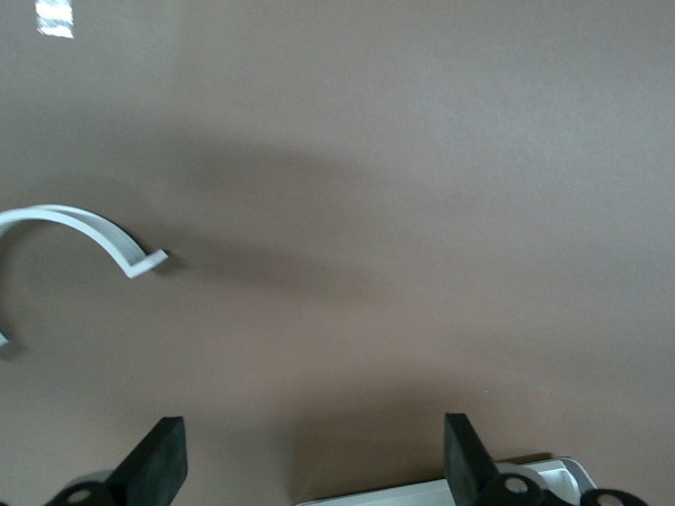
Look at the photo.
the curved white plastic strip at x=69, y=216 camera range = 33.7 cm
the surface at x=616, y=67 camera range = 31.5 cm
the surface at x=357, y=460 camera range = 41.2 cm
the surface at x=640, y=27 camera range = 30.8 cm
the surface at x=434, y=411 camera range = 39.5 cm
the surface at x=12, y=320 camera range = 38.3 cm
